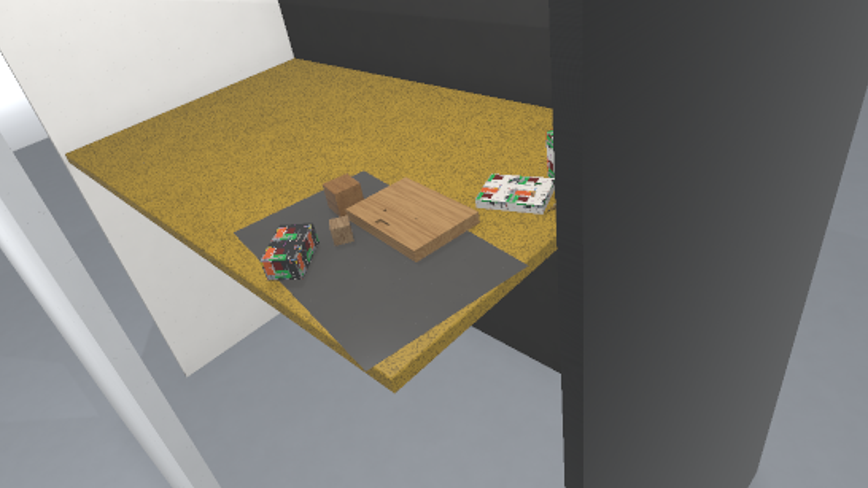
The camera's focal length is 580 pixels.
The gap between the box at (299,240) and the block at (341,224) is 27 mm.
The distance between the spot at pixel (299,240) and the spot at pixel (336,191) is 141 mm.
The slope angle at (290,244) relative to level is 0 deg.
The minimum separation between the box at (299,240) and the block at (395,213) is 77 mm.
